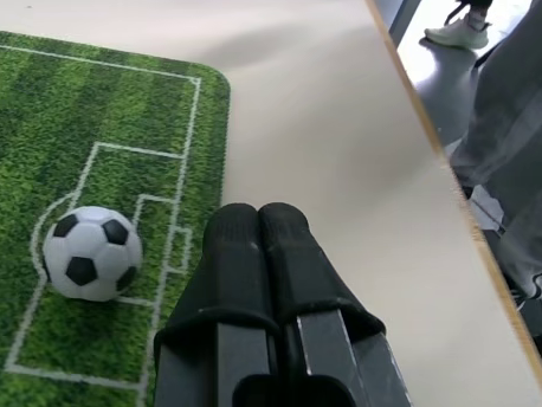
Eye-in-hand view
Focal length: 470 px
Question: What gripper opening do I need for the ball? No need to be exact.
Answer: Roughly 24 mm.

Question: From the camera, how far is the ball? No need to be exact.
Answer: Roughly 110 mm.

